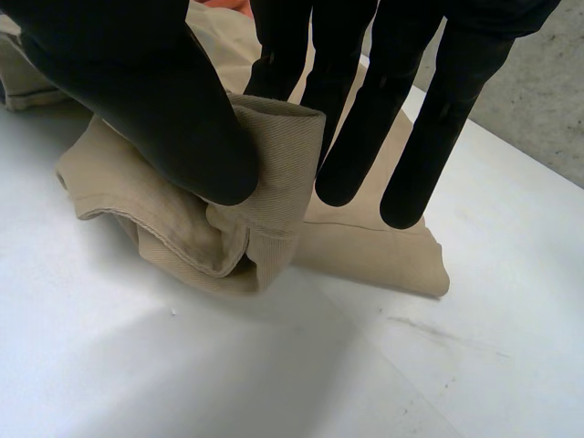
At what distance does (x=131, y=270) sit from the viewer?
0.171 metres

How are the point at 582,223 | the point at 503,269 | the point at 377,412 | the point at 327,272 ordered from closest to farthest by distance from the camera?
the point at 377,412 < the point at 327,272 < the point at 503,269 < the point at 582,223

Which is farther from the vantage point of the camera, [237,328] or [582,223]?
[582,223]

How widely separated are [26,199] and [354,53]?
176 mm

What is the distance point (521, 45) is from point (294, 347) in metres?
0.611

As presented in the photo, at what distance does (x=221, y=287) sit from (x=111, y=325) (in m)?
0.049

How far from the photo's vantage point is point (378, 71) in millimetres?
131

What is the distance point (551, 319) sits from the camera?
260 millimetres

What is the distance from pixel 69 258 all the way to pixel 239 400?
0.332 ft

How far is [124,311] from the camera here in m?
0.156

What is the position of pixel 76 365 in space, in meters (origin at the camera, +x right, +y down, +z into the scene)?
(-0.082, 0.058, 0.137)

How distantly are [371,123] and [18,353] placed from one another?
160 mm

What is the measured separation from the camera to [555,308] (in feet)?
0.889

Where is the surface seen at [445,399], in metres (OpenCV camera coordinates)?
(0.080, 0.093, 0.182)

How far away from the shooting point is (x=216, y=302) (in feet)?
0.568

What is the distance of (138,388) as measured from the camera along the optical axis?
0.138 meters

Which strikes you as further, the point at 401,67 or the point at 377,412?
the point at 377,412

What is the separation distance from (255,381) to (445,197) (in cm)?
27.5

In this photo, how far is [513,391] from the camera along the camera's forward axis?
201 millimetres

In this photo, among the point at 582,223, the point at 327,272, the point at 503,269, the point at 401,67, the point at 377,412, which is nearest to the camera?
the point at 401,67

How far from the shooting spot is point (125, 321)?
6.06 inches

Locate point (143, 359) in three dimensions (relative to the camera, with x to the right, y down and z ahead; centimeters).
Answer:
(-5.9, 5.8, 14.6)

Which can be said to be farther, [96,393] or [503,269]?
[503,269]
